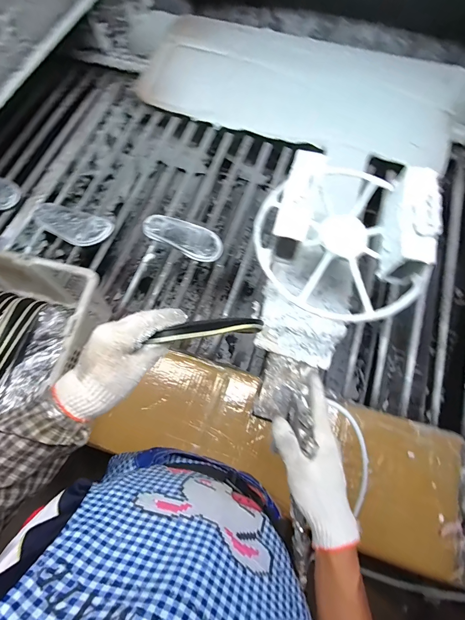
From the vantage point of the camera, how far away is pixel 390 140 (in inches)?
37.15

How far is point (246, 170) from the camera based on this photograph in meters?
0.940

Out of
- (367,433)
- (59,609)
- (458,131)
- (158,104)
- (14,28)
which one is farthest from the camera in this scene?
(158,104)

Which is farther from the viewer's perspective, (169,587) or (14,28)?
(14,28)

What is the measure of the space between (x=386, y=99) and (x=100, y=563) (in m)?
1.297

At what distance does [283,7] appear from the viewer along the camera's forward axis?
4.284ft

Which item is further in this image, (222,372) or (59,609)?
(222,372)

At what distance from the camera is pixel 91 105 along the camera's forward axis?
1059 millimetres

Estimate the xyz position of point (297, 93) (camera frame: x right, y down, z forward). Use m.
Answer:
(0.218, -0.728, 1.024)

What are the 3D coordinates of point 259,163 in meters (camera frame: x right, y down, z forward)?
(0.084, -0.452, 0.943)

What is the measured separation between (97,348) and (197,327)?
12.3cm

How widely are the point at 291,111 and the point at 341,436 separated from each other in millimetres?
1013

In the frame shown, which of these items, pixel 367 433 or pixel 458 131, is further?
pixel 458 131

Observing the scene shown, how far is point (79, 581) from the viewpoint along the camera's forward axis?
0.216 metres

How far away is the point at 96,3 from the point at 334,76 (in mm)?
789

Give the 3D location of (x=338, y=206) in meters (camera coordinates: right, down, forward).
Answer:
(0.193, -0.189, 0.557)

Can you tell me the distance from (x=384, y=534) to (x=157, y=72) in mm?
1440

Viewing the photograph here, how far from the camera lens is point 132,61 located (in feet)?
3.451

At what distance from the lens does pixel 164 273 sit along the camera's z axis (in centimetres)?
82.0

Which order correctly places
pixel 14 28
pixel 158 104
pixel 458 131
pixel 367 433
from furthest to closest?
pixel 158 104 > pixel 458 131 > pixel 14 28 > pixel 367 433

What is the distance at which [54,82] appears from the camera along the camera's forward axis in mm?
1078

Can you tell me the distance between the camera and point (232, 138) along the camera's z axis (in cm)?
99.2

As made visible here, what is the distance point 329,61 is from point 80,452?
1363 mm
